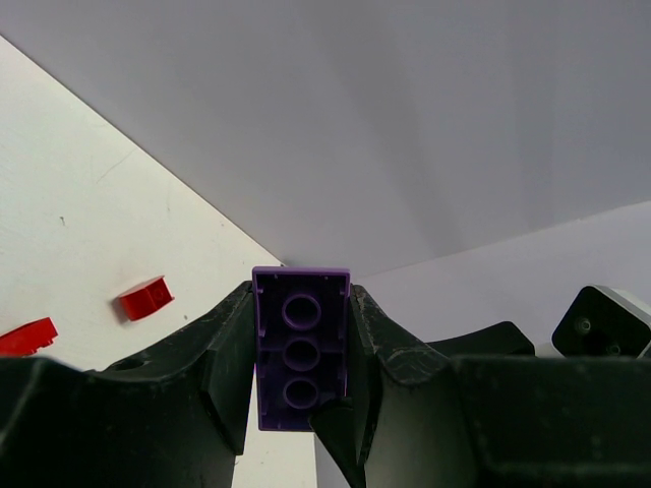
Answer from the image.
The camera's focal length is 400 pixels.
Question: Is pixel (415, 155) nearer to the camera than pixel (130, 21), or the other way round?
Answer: pixel (130, 21)

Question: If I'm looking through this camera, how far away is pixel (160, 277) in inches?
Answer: 19.2 in

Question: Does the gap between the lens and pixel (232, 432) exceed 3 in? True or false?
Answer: true

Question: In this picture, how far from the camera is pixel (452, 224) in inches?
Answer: 31.8 in

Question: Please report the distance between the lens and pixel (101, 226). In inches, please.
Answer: 18.6 in

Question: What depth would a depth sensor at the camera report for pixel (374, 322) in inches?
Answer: 4.0 in

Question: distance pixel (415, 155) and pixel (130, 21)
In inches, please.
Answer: 16.5 in

